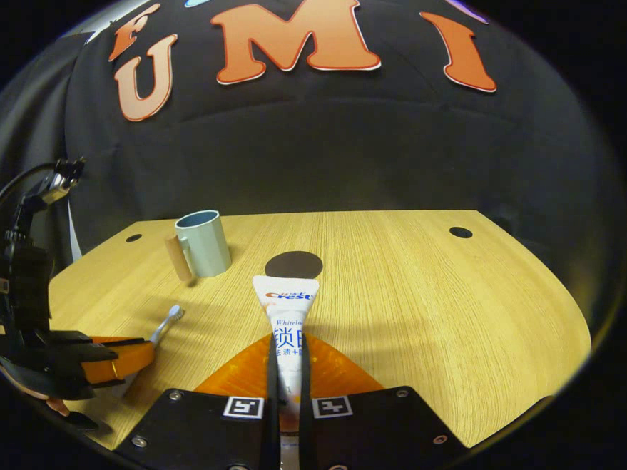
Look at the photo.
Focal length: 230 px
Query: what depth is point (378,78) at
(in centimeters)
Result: 34.5 centimeters
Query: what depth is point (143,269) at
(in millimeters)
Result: 362 millimeters
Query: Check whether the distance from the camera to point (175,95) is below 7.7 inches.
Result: no
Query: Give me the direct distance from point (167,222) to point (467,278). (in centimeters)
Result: 77.4 centimeters
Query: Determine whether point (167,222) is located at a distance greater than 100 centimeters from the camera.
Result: no
